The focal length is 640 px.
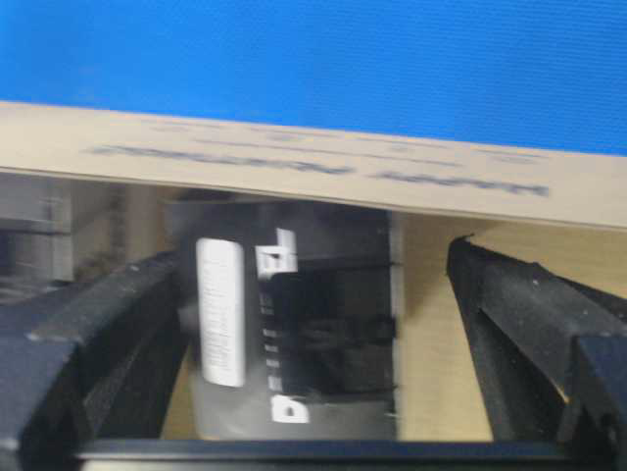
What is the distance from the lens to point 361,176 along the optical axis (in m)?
0.126

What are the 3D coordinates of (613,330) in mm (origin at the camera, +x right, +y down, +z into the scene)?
(46, 13, 95)

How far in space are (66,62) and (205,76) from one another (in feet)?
0.135

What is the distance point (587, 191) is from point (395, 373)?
5.4cm

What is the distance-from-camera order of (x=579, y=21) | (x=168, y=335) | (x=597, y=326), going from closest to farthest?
(x=597, y=326) < (x=168, y=335) < (x=579, y=21)

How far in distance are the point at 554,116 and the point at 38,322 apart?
0.133 meters

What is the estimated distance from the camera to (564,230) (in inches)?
6.90

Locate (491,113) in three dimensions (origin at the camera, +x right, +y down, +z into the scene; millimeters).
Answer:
(48, -35, 168)

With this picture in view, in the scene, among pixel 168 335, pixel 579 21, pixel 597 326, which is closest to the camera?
pixel 597 326

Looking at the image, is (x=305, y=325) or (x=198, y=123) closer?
(x=305, y=325)

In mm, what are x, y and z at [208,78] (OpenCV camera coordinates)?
(-28, -46, 176)

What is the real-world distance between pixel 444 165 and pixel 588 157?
0.046 meters

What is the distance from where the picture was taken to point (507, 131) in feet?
0.553

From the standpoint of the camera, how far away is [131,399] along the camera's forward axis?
121 millimetres

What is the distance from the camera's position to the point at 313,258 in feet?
0.426

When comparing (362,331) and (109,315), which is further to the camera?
(362,331)

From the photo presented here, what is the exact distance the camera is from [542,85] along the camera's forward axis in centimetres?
16.3

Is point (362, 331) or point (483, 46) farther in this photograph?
point (483, 46)

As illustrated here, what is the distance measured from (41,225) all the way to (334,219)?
63mm

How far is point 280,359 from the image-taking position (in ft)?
0.446

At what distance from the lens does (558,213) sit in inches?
4.33

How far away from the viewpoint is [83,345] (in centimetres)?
9.0

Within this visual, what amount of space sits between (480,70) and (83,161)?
3.98 inches
